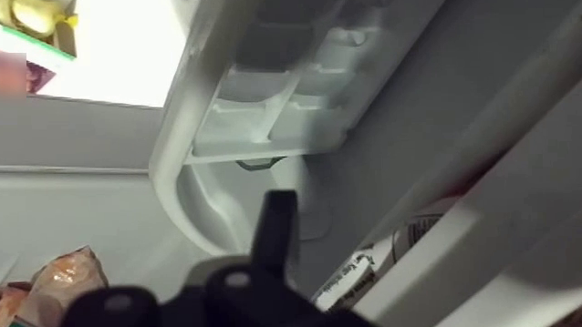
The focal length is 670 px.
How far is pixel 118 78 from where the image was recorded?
83.2 centimetres

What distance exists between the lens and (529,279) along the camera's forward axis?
0.513 feet

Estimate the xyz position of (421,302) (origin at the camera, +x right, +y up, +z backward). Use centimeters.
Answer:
(3.9, -4.1, -19.5)

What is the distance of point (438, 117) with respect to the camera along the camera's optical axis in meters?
0.43

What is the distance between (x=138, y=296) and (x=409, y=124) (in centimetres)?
36.0

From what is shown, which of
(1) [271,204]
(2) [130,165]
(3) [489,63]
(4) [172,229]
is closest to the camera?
(1) [271,204]

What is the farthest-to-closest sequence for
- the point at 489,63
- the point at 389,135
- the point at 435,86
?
1. the point at 389,135
2. the point at 435,86
3. the point at 489,63

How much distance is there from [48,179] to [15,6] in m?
0.44

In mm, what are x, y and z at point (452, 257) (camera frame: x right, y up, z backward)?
(44, -26, -181)

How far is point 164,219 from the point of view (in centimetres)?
61.3

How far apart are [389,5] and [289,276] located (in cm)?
26.1

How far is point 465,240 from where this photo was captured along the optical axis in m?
0.18

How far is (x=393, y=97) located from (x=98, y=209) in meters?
0.26

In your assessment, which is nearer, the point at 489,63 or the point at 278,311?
the point at 278,311

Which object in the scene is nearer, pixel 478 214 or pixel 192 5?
pixel 478 214

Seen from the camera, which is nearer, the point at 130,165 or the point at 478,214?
the point at 478,214

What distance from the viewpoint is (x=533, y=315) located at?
0.529 feet

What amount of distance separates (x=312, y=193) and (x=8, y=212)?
0.22m

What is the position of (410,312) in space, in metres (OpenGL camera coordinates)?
(0.036, -0.045, -0.201)

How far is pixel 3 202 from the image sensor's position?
50.3 cm

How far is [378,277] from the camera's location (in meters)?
0.24

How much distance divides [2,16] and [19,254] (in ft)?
1.32

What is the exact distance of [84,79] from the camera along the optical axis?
898 mm
